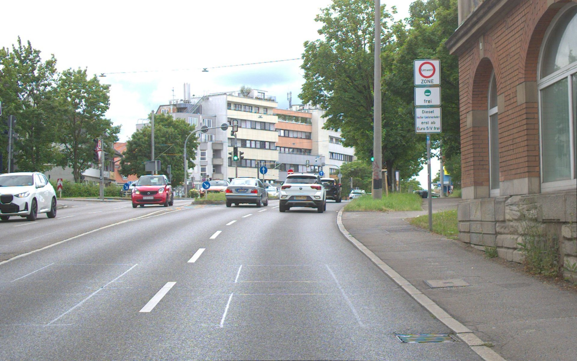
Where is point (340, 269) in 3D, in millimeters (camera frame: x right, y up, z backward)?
(840, -1427, -16064)

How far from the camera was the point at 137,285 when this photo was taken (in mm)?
13759

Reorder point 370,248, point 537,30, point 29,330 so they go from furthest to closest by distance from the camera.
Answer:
point 370,248 > point 537,30 > point 29,330

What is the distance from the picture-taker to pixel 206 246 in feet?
67.1

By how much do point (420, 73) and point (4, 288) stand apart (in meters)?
15.8

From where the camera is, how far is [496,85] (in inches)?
738

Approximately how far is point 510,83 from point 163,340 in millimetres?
9039

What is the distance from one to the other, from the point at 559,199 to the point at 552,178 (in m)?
1.57

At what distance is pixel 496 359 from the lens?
8229 millimetres

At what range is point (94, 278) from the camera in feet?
47.5

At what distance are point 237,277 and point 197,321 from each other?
4393 mm

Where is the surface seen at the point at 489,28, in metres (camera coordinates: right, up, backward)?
(3.41, 2.48, -17.32)

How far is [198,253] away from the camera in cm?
1887

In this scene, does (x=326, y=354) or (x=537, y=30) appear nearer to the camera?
(x=326, y=354)

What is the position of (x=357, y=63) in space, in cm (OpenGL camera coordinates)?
(391, 621, -5652)

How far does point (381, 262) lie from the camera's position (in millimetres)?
16873

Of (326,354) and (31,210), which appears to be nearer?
(326,354)

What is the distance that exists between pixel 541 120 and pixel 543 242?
196cm

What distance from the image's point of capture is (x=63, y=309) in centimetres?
1132

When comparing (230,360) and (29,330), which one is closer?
(230,360)

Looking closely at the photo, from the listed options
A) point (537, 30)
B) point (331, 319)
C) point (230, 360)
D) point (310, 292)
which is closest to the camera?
point (230, 360)

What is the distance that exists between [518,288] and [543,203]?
73.2 inches

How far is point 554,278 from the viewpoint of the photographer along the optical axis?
1310 centimetres
